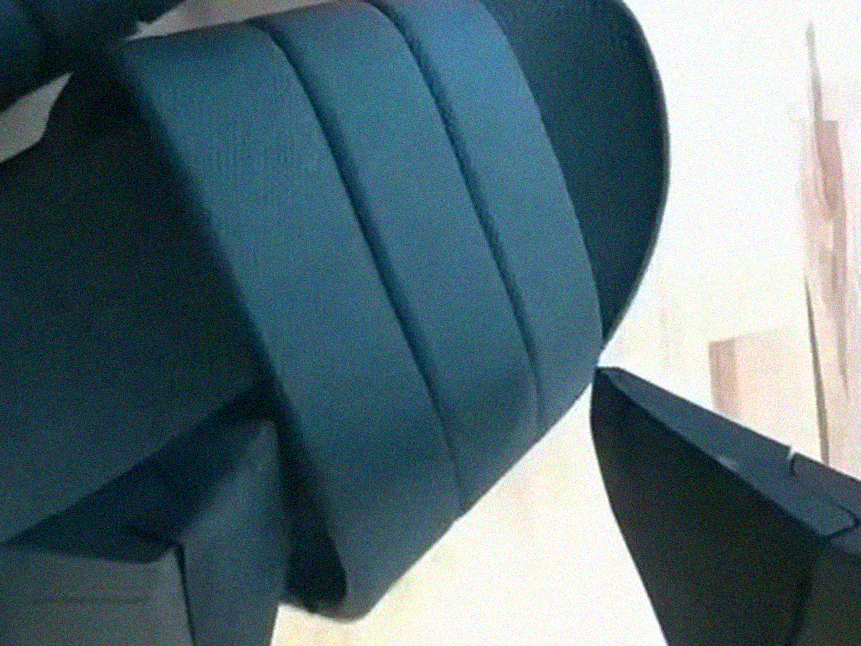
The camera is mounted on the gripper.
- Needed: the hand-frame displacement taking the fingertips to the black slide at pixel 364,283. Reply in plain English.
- It needs 1in left, 1in up and 0in back.
